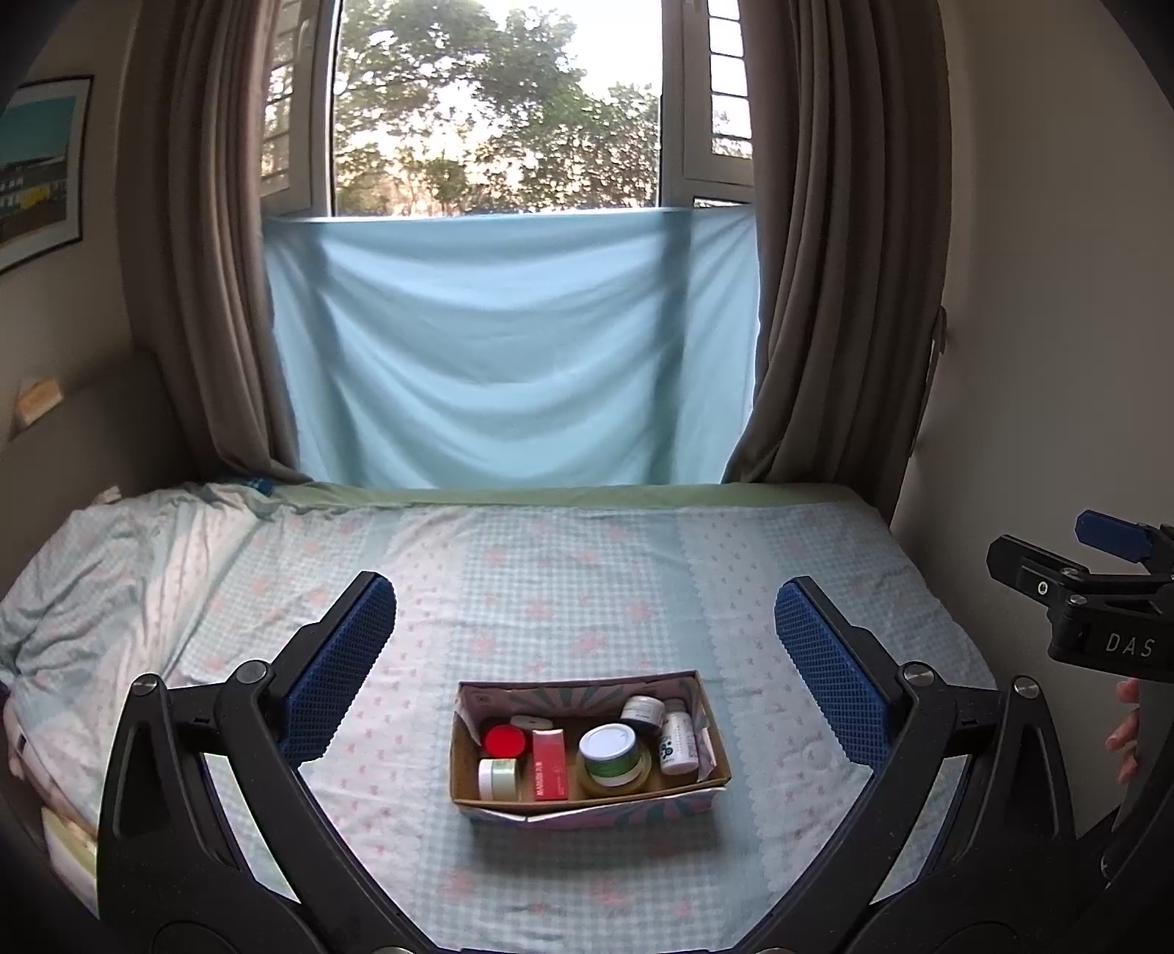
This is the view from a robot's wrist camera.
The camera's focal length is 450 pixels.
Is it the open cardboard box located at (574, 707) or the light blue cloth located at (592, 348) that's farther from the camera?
light blue cloth
